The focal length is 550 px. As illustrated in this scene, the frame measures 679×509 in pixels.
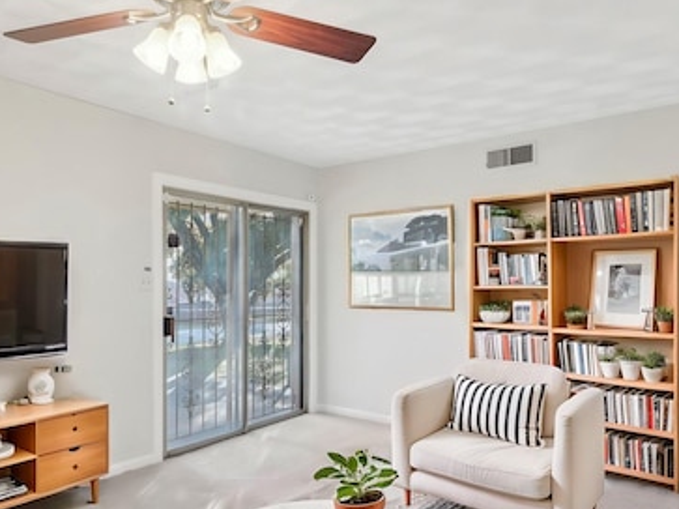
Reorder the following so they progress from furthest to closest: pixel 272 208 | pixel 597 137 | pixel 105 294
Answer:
pixel 272 208 > pixel 597 137 > pixel 105 294

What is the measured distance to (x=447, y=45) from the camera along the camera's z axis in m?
2.84

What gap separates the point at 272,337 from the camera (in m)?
5.05

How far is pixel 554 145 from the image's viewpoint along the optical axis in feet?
14.2

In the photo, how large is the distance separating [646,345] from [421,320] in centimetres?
164

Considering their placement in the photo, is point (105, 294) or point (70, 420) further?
point (105, 294)

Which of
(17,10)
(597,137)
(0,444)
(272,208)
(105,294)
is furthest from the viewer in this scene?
(272,208)

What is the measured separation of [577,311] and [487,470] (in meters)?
1.74

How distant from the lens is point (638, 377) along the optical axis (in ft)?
12.3

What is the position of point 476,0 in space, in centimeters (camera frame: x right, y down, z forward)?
(55, -104, 240)

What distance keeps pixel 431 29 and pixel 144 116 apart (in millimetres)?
2121

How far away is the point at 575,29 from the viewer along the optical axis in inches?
107

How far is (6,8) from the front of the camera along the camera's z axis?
2258mm

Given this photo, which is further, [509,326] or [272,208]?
[272,208]

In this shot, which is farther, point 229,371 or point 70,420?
point 229,371

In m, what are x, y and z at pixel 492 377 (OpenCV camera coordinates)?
(0.88, 0.73, 3.34)

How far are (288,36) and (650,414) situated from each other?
128 inches

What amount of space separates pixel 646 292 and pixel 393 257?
1946 millimetres

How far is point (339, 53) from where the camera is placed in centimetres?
200

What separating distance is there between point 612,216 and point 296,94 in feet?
7.25

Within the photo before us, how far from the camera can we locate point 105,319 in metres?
3.51

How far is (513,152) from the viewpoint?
4.49 meters

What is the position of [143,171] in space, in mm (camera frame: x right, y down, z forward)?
(-1394, -584, 3796)
